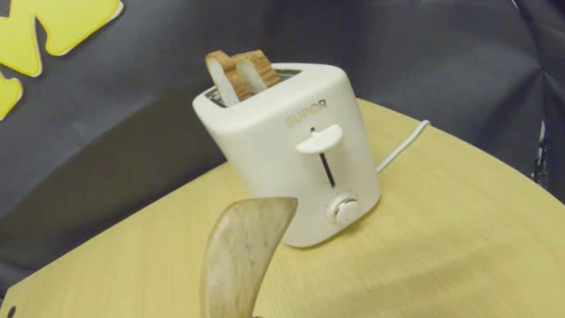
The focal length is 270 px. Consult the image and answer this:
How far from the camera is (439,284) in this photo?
0.582 ft

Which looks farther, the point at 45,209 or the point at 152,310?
the point at 45,209

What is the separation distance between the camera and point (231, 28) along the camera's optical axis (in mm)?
359

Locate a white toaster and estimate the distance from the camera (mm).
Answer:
(297,147), 200 mm

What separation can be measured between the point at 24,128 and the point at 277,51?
18.43 inches

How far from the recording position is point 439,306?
0.523 ft

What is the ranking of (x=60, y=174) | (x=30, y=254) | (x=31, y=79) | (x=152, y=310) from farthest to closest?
(x=30, y=254)
(x=60, y=174)
(x=31, y=79)
(x=152, y=310)

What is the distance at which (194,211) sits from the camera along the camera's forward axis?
15.25 inches

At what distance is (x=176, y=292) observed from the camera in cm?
25.6

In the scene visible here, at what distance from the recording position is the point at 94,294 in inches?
11.26

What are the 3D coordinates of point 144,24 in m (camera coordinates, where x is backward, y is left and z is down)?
(-0.317, 0.178, -0.239)

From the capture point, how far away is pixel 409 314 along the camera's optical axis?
6.46 inches

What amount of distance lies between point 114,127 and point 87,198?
190mm

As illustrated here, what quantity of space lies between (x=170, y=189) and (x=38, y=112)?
313 millimetres

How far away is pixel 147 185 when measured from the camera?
0.464 metres

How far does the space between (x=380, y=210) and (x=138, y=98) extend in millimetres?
377

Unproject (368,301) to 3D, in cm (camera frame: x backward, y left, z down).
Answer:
(-18.7, -7.7, 12.5)

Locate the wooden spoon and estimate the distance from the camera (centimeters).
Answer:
(234, 272), 7.6 centimeters

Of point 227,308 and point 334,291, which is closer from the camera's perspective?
point 227,308
